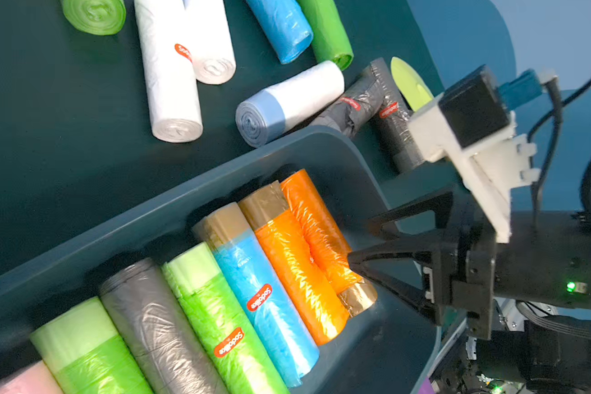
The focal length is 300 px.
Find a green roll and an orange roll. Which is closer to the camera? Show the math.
Green roll: at (227, 335), depth ~ 22.5 cm
Orange roll: at (272, 220), depth ~ 26.6 cm
Compare the depths: 22.5 < 26.6
Answer: green roll
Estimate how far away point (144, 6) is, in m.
0.25
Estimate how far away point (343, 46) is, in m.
0.37
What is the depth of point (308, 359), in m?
0.25
